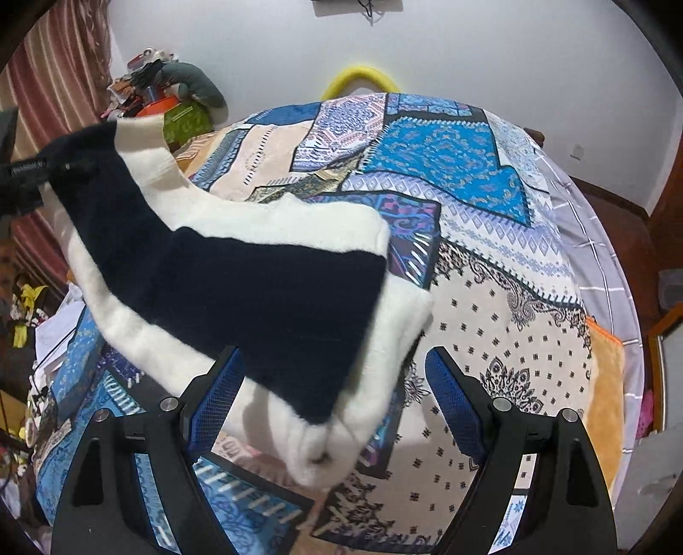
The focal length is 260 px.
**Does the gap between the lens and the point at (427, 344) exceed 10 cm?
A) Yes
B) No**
A

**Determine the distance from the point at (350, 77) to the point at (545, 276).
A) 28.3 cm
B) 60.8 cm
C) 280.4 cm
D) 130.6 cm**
D

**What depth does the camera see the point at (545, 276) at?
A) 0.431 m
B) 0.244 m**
B

